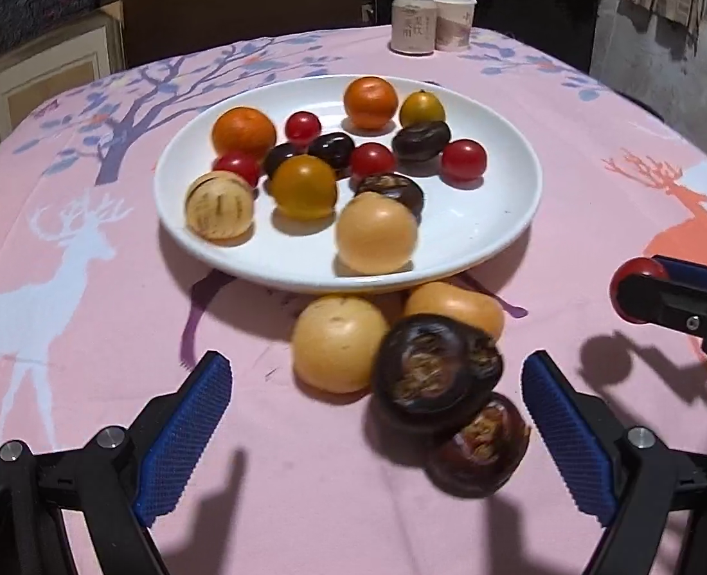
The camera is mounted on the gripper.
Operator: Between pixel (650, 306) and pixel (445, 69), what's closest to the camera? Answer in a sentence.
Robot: Between pixel (650, 306) and pixel (445, 69), the one closer to the camera is pixel (650, 306).
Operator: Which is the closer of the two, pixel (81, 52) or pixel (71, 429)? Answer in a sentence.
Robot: Of pixel (81, 52) and pixel (71, 429), the one in front from the camera's view is pixel (71, 429).
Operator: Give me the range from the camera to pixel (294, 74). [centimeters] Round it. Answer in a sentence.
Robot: Seen from the camera, pixel (294, 74) lies at a depth of 44 cm.
